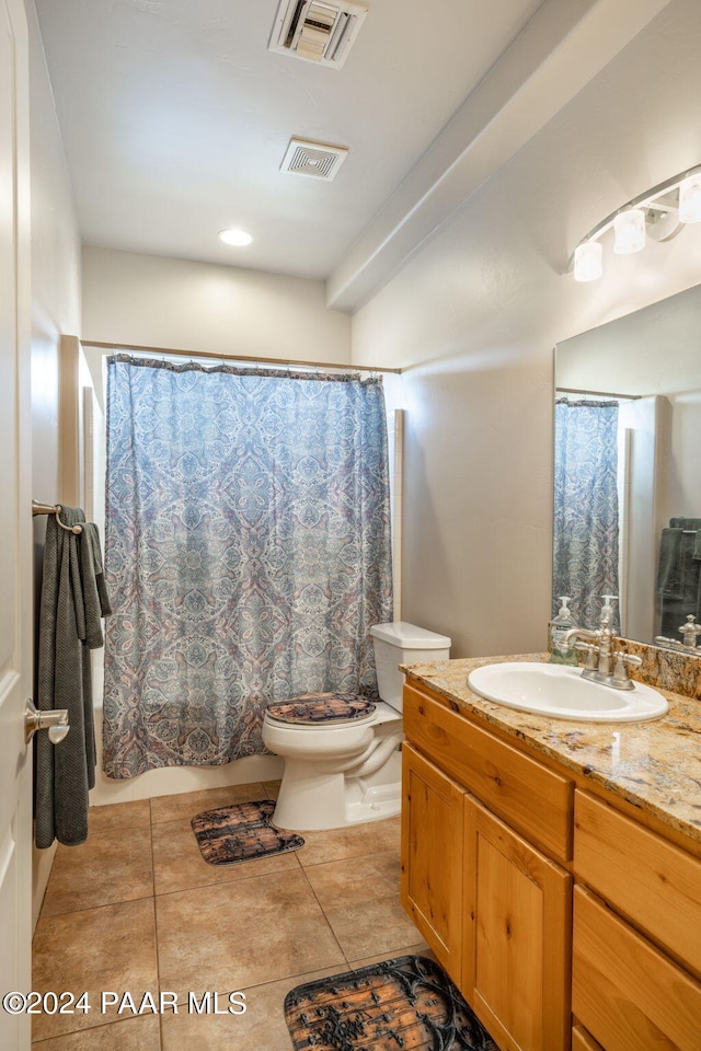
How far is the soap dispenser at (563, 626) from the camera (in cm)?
173.4
